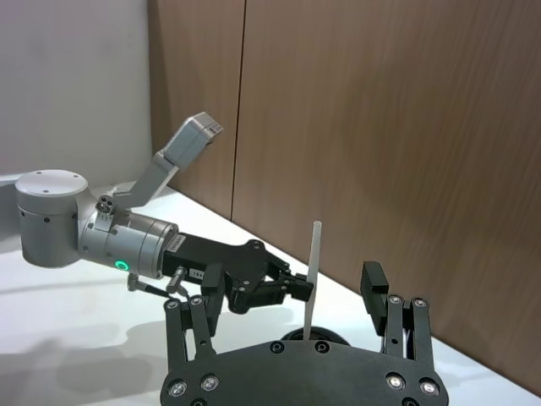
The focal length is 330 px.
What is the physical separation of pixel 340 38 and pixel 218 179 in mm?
428

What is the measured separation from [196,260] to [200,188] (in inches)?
23.10

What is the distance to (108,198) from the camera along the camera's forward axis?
0.30 m

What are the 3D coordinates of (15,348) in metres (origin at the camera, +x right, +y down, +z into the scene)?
(-0.327, 0.186, 0.419)

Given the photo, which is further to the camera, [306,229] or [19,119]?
[19,119]

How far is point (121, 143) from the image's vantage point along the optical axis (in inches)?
36.29

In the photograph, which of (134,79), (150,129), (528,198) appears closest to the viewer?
(528,198)

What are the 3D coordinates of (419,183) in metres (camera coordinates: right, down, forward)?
(0.213, -0.027, 0.477)

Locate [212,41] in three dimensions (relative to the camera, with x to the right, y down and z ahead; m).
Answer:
(-0.126, -0.343, 0.699)

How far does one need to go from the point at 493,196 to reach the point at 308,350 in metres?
0.41

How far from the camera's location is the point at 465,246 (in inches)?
18.00

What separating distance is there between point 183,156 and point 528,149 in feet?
1.28

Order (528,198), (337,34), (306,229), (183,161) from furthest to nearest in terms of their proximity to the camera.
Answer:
(306,229)
(337,34)
(528,198)
(183,161)

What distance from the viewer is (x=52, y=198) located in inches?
11.19

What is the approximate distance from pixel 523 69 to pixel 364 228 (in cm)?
29.9

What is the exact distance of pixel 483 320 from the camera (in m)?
0.47

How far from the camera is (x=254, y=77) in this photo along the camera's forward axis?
63.8 cm

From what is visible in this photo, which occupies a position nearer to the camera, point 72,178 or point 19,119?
point 72,178

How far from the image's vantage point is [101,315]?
1.592 feet

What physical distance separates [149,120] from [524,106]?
2.890 feet

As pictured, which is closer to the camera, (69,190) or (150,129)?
(69,190)

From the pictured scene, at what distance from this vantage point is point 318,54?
53.4cm

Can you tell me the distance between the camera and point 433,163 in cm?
45.8
